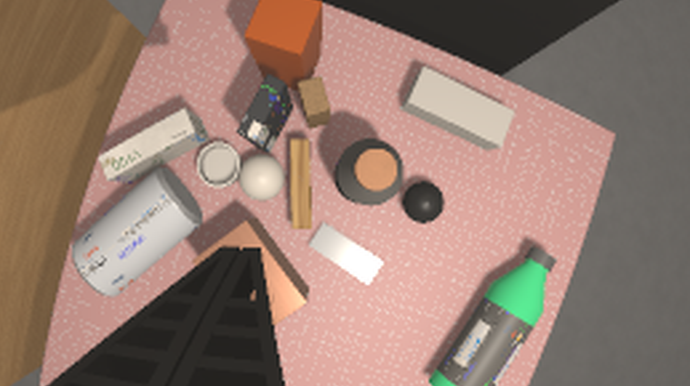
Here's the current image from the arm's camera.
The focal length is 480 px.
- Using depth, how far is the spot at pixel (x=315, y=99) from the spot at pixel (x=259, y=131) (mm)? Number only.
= 59
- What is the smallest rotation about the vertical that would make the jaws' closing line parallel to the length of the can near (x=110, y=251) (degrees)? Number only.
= 39
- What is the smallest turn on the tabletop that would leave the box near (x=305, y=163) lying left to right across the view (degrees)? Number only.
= 88
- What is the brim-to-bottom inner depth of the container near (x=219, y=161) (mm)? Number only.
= 16
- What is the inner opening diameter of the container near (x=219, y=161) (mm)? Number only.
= 37
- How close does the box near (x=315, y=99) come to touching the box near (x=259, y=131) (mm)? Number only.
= 9
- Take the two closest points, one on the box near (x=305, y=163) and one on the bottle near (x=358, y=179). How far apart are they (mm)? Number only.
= 22
